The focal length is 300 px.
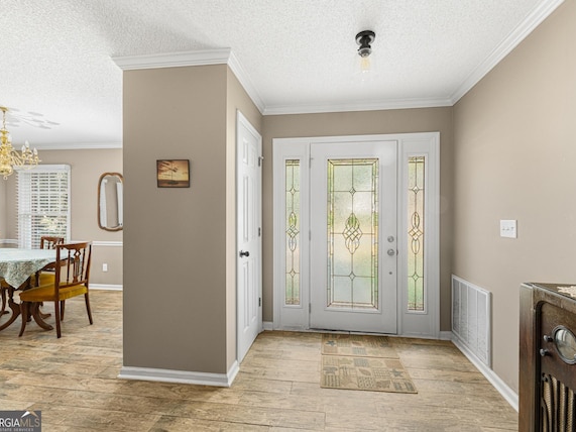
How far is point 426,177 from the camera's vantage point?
123 inches

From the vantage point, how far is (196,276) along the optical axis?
7.69 feet

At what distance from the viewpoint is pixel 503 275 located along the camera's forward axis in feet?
7.13

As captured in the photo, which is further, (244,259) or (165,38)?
(244,259)

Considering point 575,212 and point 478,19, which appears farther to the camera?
point 478,19

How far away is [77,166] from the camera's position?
17.5 feet

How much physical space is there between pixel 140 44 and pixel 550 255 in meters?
3.06

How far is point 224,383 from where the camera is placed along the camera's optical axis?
2.30 metres

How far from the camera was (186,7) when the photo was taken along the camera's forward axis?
5.99ft

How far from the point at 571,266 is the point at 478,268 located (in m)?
1.02

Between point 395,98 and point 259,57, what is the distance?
5.06 ft

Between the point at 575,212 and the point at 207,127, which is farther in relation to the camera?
the point at 207,127

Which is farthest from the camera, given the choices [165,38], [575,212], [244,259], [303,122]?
[303,122]

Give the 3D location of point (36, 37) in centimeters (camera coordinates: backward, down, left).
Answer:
(-216, -124, 174)

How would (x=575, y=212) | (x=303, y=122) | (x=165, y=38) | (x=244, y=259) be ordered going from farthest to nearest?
(x=303, y=122), (x=244, y=259), (x=165, y=38), (x=575, y=212)

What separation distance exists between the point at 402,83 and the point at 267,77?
49.5 inches

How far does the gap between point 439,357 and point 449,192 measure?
5.34ft

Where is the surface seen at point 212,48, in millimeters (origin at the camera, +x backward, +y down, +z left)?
(-2255, -1242, 558)

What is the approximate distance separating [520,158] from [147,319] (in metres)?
2.98

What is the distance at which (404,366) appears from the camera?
8.38 feet

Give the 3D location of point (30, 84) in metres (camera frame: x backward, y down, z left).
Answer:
(-2.94, -1.25, 2.43)

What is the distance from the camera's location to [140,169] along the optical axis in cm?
243

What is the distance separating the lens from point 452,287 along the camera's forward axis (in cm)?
308
